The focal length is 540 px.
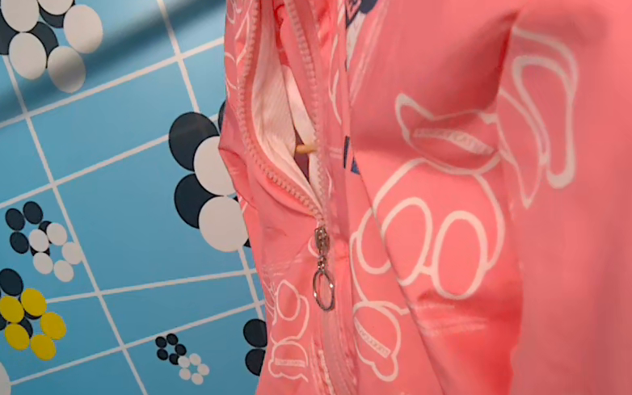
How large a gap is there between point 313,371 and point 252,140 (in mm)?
130

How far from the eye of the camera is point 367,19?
161 millimetres

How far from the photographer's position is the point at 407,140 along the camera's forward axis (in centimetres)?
14.6

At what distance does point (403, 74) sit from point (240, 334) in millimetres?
503

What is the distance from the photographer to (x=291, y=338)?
0.318m

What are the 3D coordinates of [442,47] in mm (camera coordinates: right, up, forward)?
(25, 28, 115)

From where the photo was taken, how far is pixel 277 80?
1.008 ft

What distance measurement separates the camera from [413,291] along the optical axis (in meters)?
0.156

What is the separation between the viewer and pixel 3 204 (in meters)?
0.600

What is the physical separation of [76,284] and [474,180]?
579 millimetres

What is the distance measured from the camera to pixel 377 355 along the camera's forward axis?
217 millimetres

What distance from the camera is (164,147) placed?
0.556 m

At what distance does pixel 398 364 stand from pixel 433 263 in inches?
3.03

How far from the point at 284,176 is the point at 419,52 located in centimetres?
19.0

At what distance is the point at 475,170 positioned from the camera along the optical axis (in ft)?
0.451

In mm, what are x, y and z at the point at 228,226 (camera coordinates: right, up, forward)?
(-92, -31, 566)

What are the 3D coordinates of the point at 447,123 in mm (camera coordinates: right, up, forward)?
(31, 15, 132)
